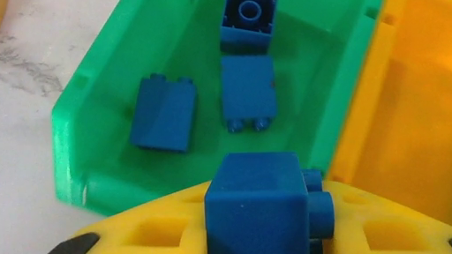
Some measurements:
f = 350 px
Check whether the width of the small blue lego at (x=248, y=75) is under 2 centimeters. Answer yes or no. Answer: no
Based on this photo, what's the distance between the small blue plastic brick at (x=248, y=20) and the small blue lego at (x=248, y=75)? Use centimetres. Digits only. Answer: 3.3
Find the depth of the small blue lego at (x=248, y=75). Use centimetres. Digits only. Answer: 20.7
